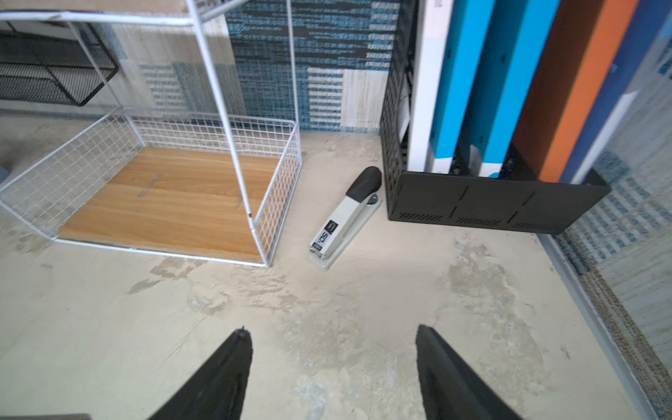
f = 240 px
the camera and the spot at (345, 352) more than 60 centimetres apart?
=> no
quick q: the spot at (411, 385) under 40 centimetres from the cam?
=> yes
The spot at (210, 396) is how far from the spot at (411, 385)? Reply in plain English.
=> 23.3 centimetres or so.
